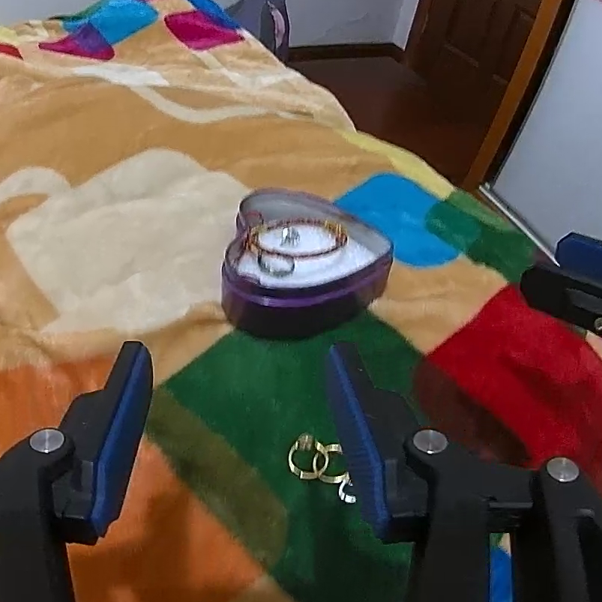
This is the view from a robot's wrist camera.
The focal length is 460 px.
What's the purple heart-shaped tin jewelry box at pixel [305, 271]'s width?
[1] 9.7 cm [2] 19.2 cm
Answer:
[1]
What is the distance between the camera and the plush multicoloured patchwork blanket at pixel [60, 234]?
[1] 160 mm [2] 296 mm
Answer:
[2]
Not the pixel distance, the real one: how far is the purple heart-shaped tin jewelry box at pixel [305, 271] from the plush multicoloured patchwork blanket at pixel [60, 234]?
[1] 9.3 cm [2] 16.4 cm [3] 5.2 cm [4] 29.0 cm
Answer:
[2]
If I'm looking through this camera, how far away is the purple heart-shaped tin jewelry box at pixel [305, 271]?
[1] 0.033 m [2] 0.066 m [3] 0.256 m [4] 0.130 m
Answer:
[3]
